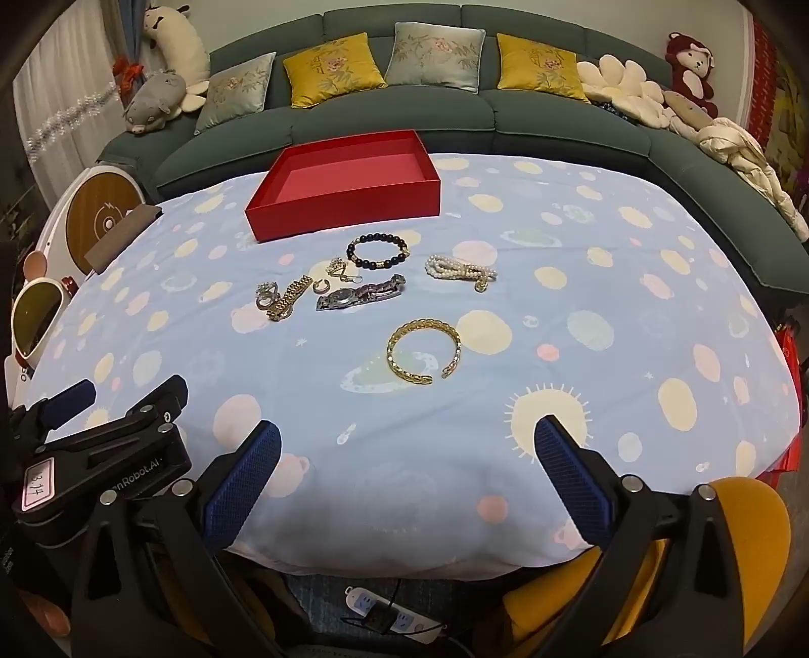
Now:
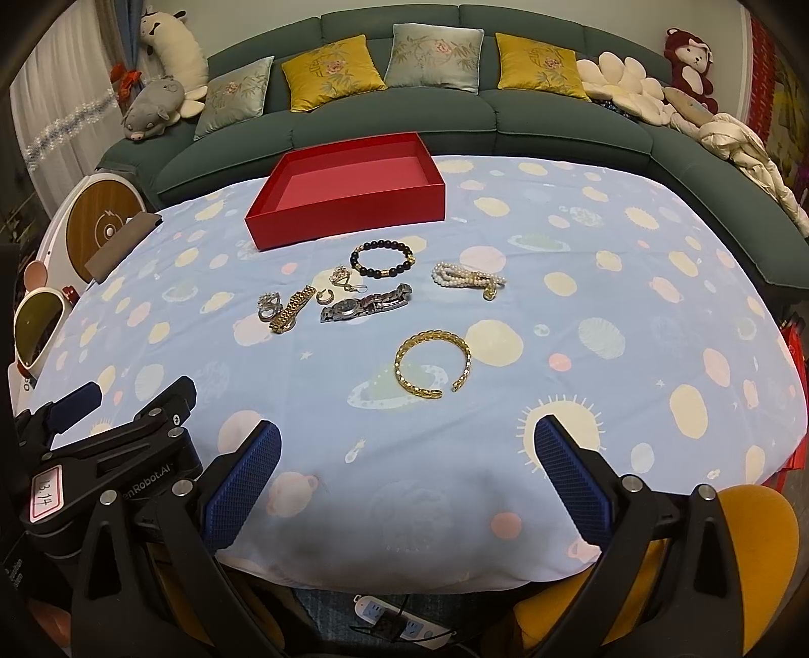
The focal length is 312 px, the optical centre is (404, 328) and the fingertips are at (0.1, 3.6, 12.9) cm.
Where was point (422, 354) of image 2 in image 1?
[414, 342]
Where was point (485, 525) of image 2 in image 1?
[471, 508]
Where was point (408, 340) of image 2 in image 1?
[401, 328]
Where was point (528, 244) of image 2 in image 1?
[520, 239]
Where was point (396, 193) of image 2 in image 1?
[392, 188]
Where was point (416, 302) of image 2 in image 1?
[410, 292]
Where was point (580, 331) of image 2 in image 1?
[569, 323]
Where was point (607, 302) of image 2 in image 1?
[597, 296]
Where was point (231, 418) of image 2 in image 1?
[227, 403]
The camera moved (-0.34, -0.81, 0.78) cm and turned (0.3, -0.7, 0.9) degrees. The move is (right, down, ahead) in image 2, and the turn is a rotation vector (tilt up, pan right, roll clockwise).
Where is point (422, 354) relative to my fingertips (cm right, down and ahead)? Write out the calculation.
In image 1: (414, 342)
Lens distortion: small
Without the rotation = (414, 342) rotated by (-0.3, 0.7, -0.9) degrees = (418, 343)
Disparity in y = 343 - 354 = -11 px
Pixels from centre = 343 - 328 = 15 px
Depth = (focal length * move down - pixels from centre * move ahead) / disparity = (312 * (-0.81) - 15 * 0.78) / (-11) = (-252.72 - 11.7) / (-11) = -264.42 / (-11) = 24.0 cm
Right of the camera = (x - centre x) * depth / focal length = (422 - 404) * 24.0 / 312 = 1.4 cm
Down from the camera = (y - centre y) * depth / focal length = (354 - 328) * 24.0 / 312 = 2.0 cm
From the fingertips = (right, down, depth) - fingertips = (1.4, 2.0, 24.0) - (0.1, 3.6, 12.9) = (1.3, -1.6, 11.1) cm
Is that point where the fingertips would close? no
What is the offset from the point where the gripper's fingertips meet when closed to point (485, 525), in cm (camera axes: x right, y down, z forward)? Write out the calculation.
In image 1: (471, 508)
Lens distortion: too large to triangulate
Depth by eye ~ 15.9 cm
Right of the camera ~ 4.9 cm
Down from the camera ~ 12.0 cm
From the fingertips = (right, down, depth) - fingertips = (4.9, 12.0, 15.9) - (0.1, 3.6, 12.9) = (4.8, 8.4, 3.0) cm
Is that point where the fingertips would close? no
